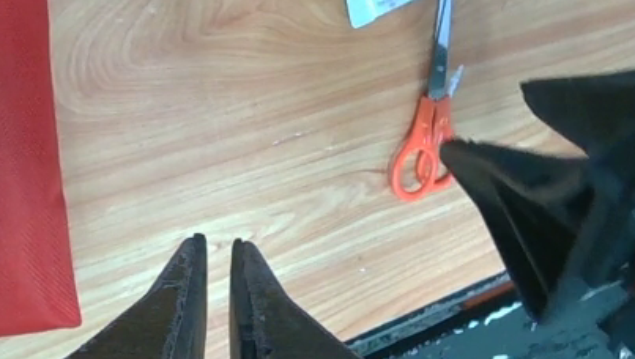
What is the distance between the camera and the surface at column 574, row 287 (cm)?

22.3 centimetres.

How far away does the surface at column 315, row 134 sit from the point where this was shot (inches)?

11.1 inches.

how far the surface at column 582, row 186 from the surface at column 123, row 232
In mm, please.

158 millimetres.

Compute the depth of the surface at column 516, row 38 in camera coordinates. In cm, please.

31.6 centimetres.

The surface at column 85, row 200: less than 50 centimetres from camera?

Yes.

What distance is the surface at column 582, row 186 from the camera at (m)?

0.203 metres.

